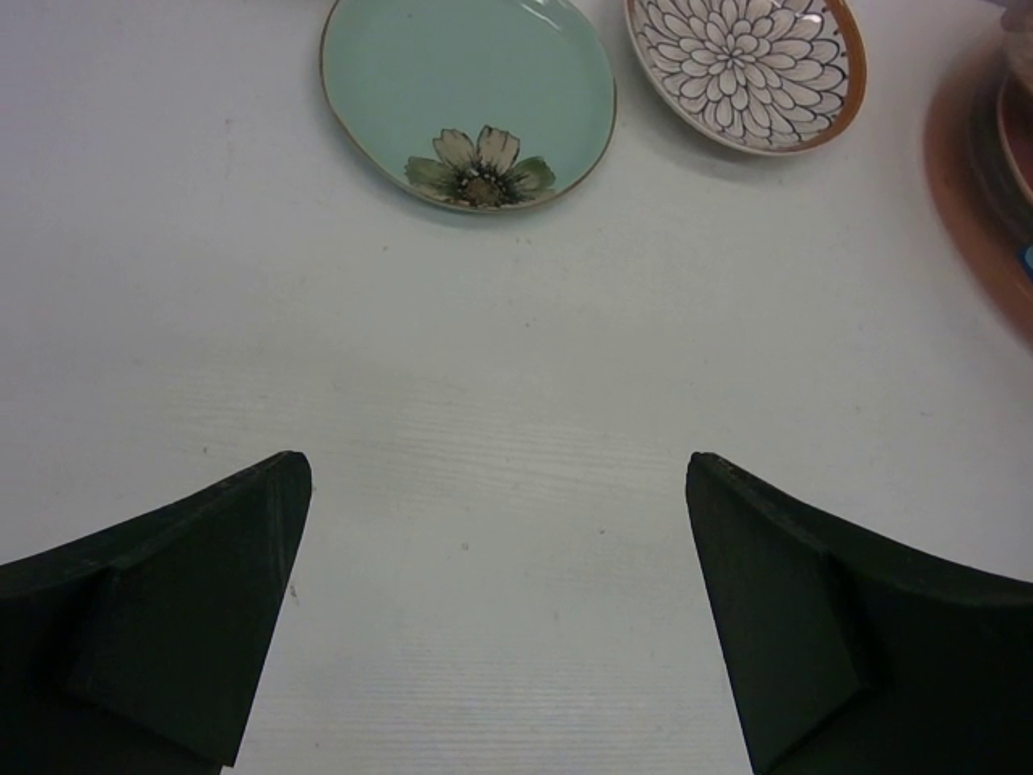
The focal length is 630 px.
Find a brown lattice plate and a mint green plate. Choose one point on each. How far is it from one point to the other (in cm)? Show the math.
Brown lattice plate: pixel (746, 70), depth ≈ 48.6 cm
Mint green plate: pixel (468, 97), depth ≈ 41.8 cm
Difference across the image ≈ 21.7 cm
Depth difference = 48.6 − 41.8 = 6.8 cm
Straight-line distance = √(difference across the image² + depth difference²) = √(21.7² + 6.8²) = 22.7 cm
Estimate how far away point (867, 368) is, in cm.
45.8
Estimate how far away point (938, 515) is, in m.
0.446
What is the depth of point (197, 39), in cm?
38.5
